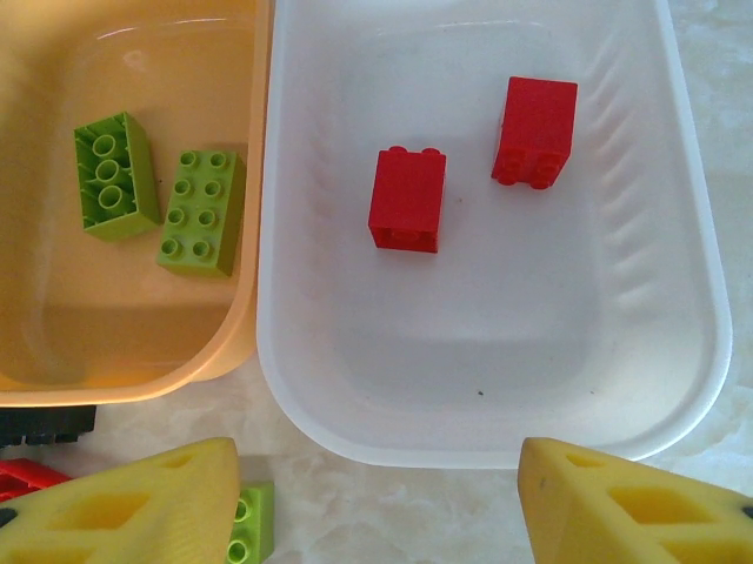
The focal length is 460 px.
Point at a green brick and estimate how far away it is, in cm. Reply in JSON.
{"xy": [115, 176], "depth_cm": 24.0}
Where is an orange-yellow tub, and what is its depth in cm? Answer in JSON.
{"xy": [102, 328], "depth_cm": 24.4}
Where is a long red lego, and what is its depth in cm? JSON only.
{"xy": [25, 476], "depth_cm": 20.9}
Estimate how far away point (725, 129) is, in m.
0.24
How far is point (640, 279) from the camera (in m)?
0.20
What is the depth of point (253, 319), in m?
0.18
